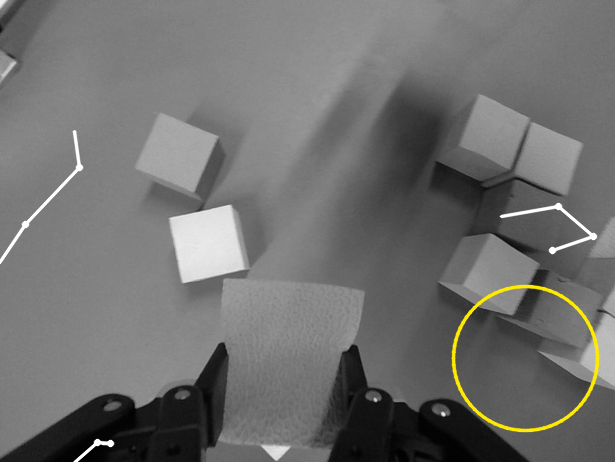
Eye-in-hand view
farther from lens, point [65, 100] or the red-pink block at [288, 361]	point [65, 100]
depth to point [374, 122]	17.1 inches
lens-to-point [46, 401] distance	15.2 inches
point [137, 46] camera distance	16.6 inches
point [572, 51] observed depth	18.0 inches
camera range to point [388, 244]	16.7 inches
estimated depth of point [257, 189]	16.5 inches
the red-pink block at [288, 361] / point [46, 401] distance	15.2 inches
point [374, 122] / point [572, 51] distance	10.5 inches
